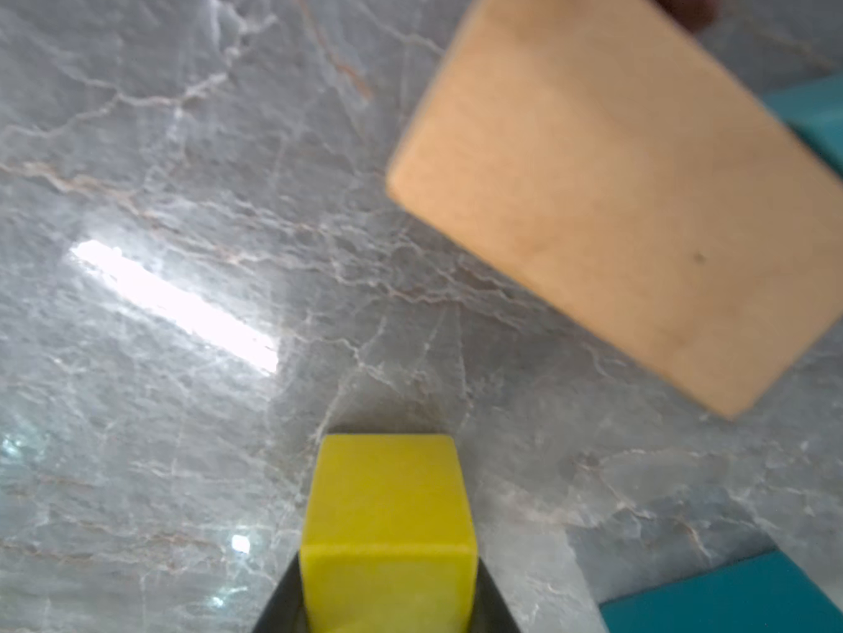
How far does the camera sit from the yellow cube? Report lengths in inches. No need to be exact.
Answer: 3
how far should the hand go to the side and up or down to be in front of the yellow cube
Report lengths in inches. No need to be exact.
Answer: right by 0, then up by 1
